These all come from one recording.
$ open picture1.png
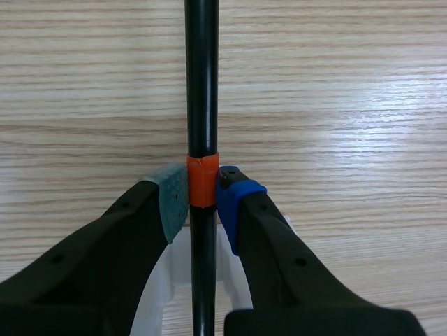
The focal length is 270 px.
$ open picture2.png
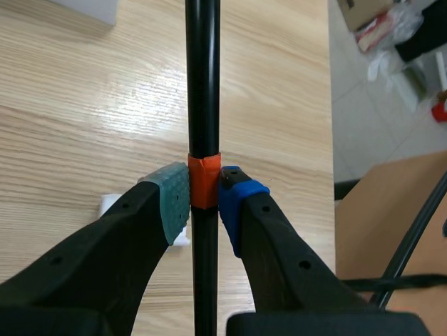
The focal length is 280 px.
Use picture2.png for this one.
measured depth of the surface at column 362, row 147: 115 cm
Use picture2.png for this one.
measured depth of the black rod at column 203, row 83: 11 cm
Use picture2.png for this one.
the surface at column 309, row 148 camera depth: 38 cm
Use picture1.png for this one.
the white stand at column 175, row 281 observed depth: 16 cm
